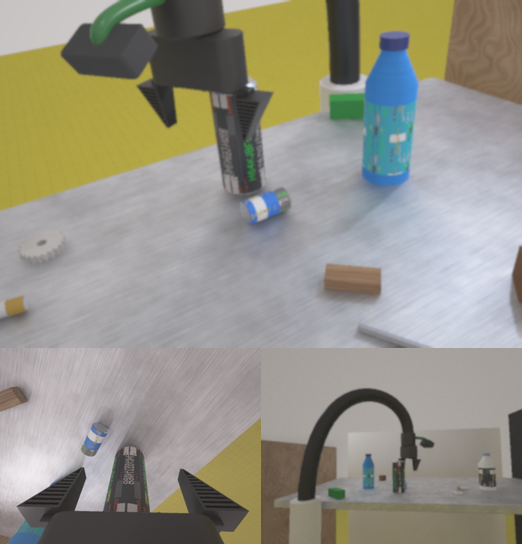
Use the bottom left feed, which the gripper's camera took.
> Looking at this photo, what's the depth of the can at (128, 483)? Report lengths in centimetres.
Approx. 15.2 centimetres.
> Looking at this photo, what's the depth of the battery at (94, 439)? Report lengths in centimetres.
Approx. 19.4 centimetres.
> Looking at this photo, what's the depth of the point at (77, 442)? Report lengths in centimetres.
Approx. 22.7 centimetres.
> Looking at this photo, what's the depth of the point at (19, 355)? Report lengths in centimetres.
Approx. 16.5 centimetres.
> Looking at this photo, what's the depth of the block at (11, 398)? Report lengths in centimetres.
Approx. 18.0 centimetres.
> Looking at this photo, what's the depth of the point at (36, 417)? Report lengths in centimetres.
Approx. 20.6 centimetres.
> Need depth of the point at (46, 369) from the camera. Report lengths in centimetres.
Approx. 17.2 centimetres.
